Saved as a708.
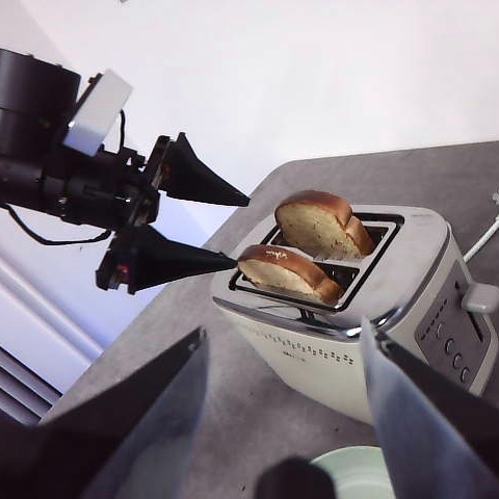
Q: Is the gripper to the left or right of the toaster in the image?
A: left
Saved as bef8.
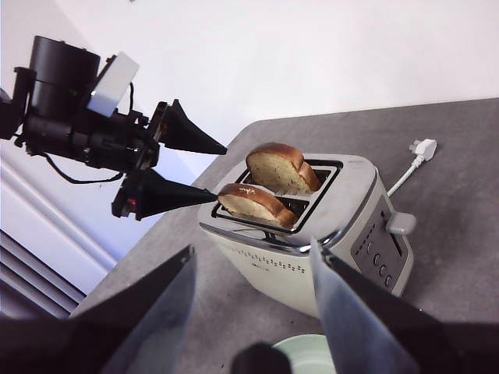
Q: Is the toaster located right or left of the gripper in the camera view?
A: right
